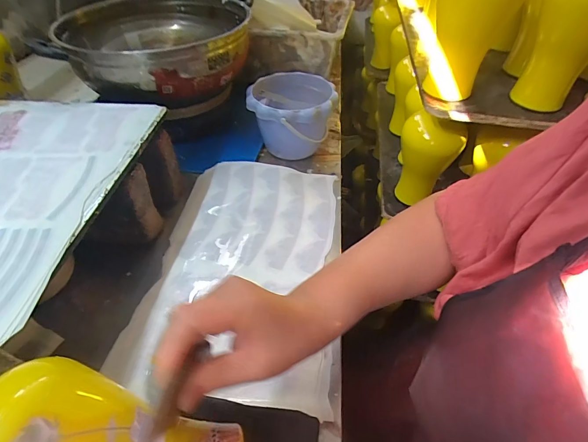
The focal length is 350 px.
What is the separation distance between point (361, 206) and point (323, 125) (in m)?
0.648

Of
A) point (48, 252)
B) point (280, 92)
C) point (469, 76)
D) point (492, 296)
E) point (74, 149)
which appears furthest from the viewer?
point (280, 92)

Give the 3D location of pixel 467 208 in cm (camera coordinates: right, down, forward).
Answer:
(16.4, -1.2, 32.7)

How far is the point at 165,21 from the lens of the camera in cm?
78.2

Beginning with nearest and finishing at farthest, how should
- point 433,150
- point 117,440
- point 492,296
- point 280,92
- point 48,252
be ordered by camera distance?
1. point 117,440
2. point 492,296
3. point 48,252
4. point 433,150
5. point 280,92

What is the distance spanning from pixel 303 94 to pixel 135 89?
32.7cm

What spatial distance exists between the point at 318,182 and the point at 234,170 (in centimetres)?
15.7

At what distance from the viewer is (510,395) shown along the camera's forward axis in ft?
0.650

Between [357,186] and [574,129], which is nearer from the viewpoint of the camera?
[574,129]

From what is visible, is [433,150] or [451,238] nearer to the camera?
[451,238]

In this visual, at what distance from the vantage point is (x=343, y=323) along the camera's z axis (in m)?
0.293

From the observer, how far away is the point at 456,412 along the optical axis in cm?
23.3

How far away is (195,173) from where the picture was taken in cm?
65.4

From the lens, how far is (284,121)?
1.906 ft

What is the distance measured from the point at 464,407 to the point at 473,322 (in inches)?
2.21

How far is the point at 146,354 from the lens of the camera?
0.391 meters

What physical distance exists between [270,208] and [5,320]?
0.361 meters

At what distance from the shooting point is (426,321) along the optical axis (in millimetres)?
408

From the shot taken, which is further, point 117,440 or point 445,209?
point 445,209

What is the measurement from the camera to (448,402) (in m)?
0.244

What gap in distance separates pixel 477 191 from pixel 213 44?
1.517 ft

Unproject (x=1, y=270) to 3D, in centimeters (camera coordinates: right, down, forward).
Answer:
(-27.0, 4.6, 32.0)

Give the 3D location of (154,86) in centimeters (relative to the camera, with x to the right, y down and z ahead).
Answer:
(-21.7, -20.9, 53.7)
